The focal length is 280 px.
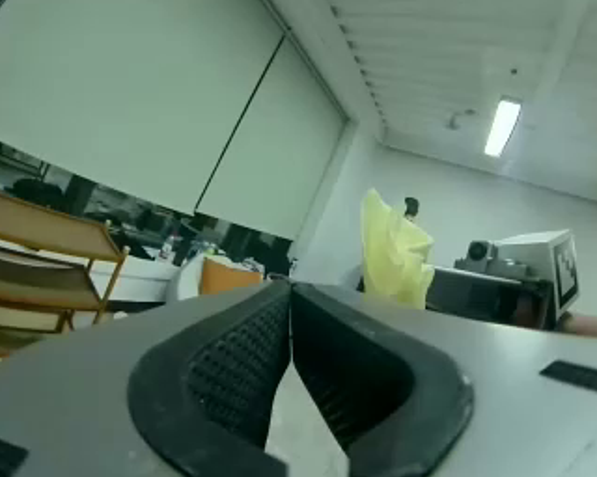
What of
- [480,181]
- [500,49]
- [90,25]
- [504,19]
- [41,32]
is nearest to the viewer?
[41,32]

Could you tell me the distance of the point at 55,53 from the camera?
2.922 ft

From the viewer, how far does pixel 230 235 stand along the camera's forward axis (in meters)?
2.87

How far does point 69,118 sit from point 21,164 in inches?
19.58

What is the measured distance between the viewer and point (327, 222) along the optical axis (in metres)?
3.66

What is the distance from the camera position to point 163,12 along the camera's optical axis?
3.858ft

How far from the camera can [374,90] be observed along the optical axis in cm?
297.7

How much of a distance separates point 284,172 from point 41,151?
7.074 feet

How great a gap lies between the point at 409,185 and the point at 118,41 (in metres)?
3.83

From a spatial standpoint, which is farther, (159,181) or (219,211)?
(219,211)

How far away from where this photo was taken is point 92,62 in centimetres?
105.8

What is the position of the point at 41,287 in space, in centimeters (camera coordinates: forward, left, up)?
(87.0, 94.3, -25.5)

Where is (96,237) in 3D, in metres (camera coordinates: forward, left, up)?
(0.942, 0.754, -0.038)

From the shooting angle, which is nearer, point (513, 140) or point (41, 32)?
point (41, 32)

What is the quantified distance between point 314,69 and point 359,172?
5.607 feet

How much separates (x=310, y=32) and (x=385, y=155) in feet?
8.12

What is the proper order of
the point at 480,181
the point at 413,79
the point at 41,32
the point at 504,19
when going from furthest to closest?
the point at 480,181, the point at 413,79, the point at 504,19, the point at 41,32

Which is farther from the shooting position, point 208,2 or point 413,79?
point 413,79

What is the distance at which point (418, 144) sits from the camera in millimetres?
3714

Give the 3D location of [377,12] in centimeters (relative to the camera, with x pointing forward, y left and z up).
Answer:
(176.8, -69.9, 180.7)

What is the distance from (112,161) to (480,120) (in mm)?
3419

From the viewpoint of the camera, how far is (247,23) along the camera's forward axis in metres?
1.65

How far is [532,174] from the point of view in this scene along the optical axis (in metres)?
3.08
